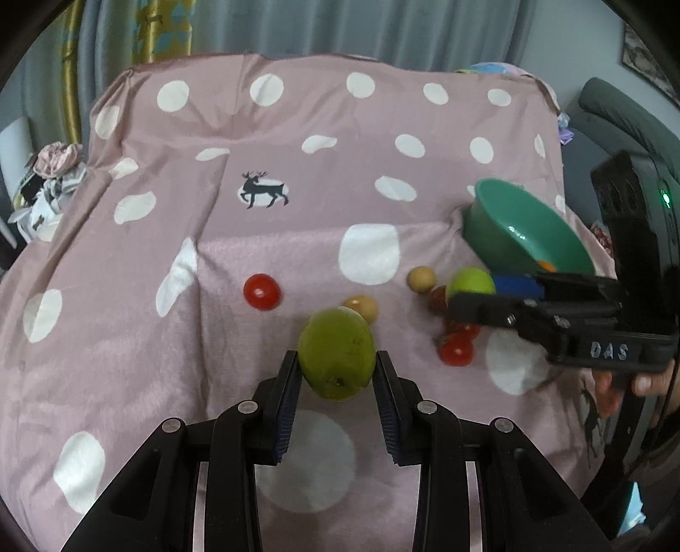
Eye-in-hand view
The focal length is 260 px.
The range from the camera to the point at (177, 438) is 57 millimetres.
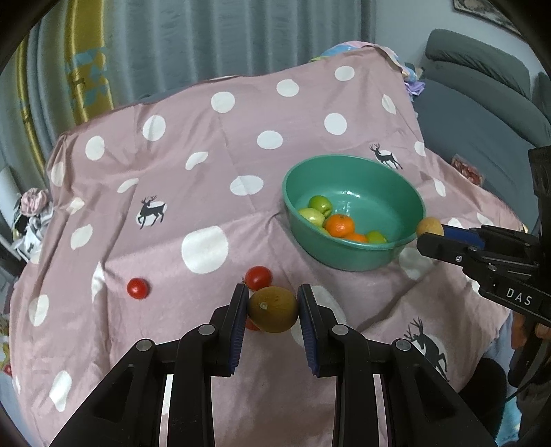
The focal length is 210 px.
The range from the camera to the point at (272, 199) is 377 millimetres.
